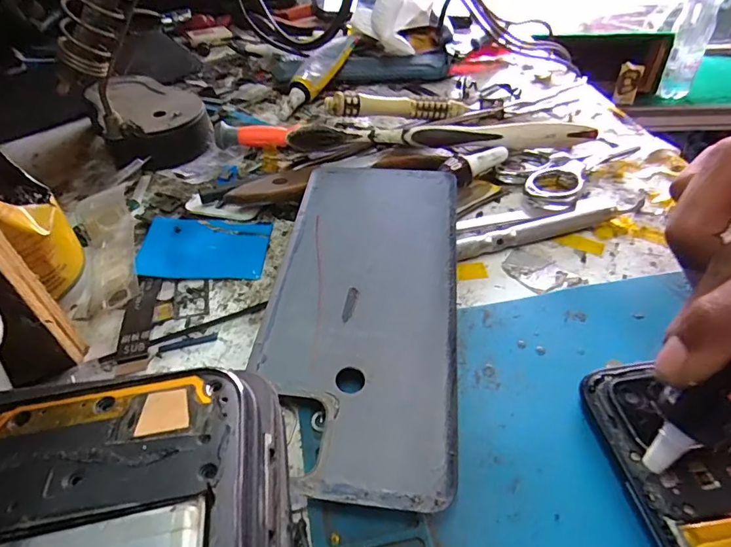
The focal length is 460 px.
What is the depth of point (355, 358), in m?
0.180
